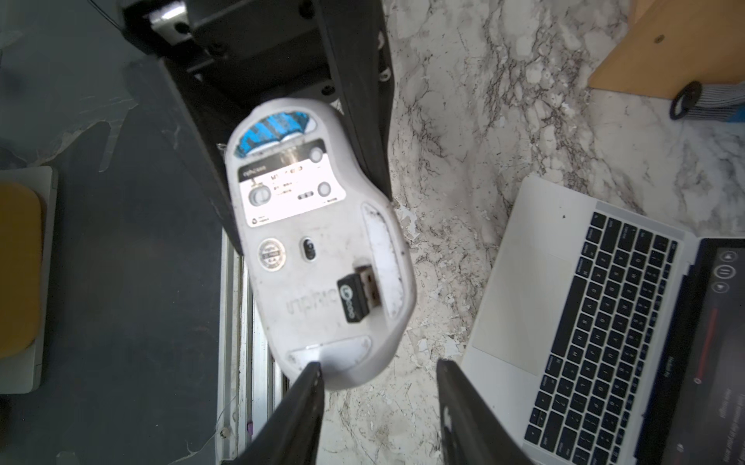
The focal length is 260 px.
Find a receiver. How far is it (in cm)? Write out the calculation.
Position in the image: (359, 295)
Opposite edges: (353, 273), (365, 316)
Span in the image = √((365 − 353)² + (316 − 273)²) = 45 px
Actual span ≈ 1.4 cm
Distance from the camera = focal length × actual span ÷ span in the image = 260 × 1.4 ÷ 45 = 8.1 cm
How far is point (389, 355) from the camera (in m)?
0.093
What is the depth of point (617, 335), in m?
0.313
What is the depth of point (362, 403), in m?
0.335
